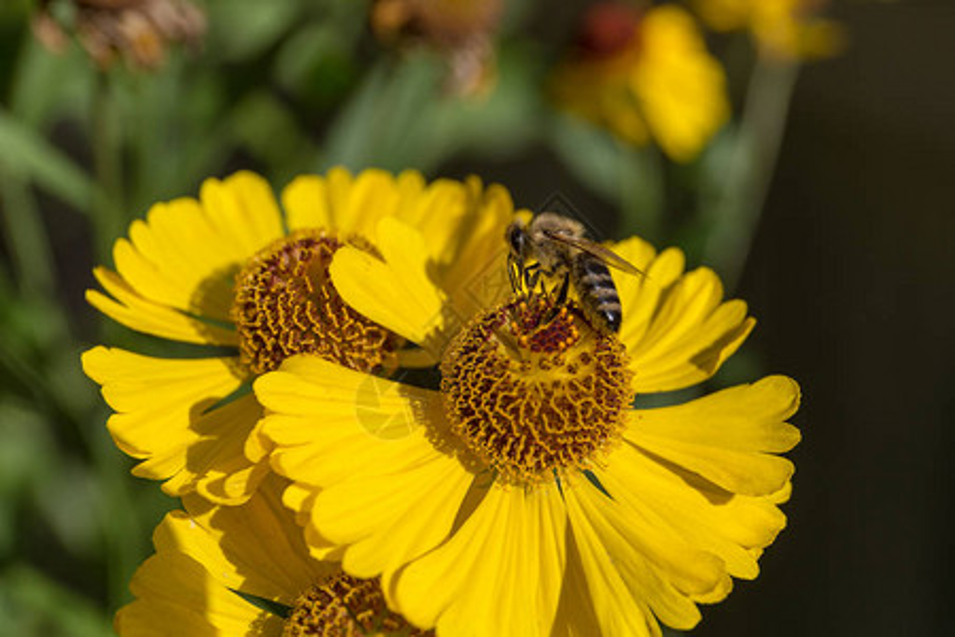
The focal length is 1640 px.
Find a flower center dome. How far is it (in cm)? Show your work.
Position in the image: (535, 389)
Opposite edges: (442, 372), (629, 406)
Apparent size = sqrt((629 - 442)^2 + (406 - 372)^2) = 190 px
Actual size: about 1.7 cm
Depth = focal length * actual size / apparent size = 1640 * 1.7 / 190 = 14.7 cm
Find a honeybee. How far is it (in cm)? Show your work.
Position in the image: (567, 264)
Opposite edges: (508, 226), (622, 311)
Apparent size = sqrt((622 - 508)^2 + (311 - 226)^2) = 142 px
Actual size: about 1.3 cm
Depth = focal length * actual size / apparent size = 1640 * 1.3 / 142 = 15.0 cm
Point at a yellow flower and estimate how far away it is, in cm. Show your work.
Position in the image: (266, 304)
Opposite edges: (109, 423), (478, 181)
Apparent size = sqrt((478 - 109)^2 + (423 - 181)^2) = 441 px
Actual size: about 4.2 cm
Depth = focal length * actual size / apparent size = 1640 * 4.2 / 441 = 15.6 cm
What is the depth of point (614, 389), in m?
0.150
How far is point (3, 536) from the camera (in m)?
0.197
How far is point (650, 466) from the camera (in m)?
0.151
